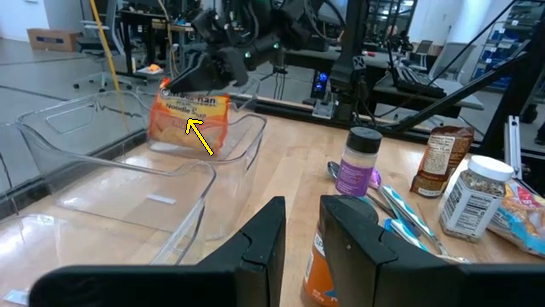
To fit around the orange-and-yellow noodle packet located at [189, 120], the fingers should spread 80 mm.
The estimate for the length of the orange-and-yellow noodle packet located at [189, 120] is 125 mm.
